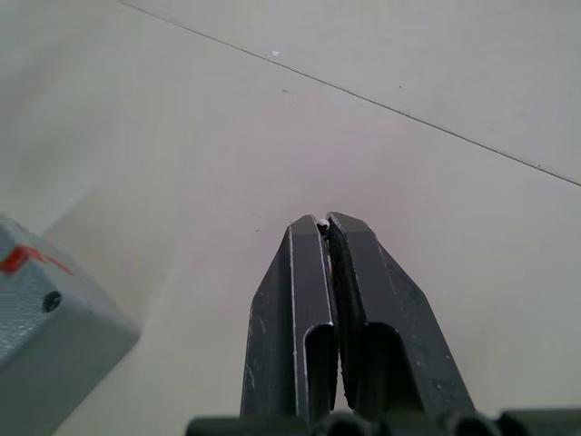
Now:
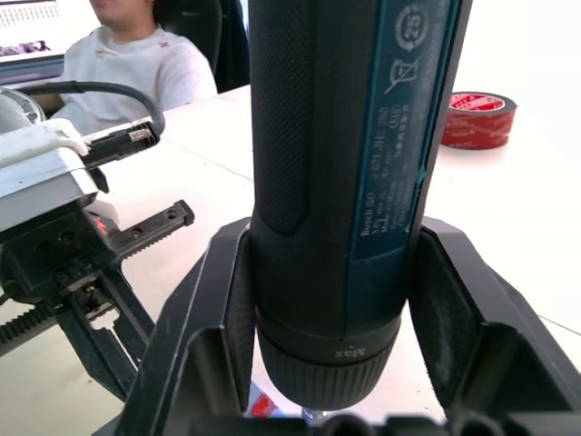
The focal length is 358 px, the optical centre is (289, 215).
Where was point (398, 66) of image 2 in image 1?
moved
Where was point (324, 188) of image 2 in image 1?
moved
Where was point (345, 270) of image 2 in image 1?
moved
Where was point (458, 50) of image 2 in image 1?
moved
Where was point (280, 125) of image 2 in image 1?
moved
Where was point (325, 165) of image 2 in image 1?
moved
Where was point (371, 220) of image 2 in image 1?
moved
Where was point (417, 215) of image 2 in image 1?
on the gripper
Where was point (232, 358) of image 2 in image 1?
on the gripper
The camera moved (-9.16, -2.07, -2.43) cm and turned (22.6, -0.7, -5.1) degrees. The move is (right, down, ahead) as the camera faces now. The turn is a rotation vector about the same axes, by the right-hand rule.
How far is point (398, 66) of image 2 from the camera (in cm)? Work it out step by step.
Match in image 1: it moved, so can't triangulate
Estimated depth ≈ 5.5 cm
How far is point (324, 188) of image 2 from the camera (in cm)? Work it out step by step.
Match in image 1: it moved, so can't triangulate
Estimated depth ≈ 6.2 cm
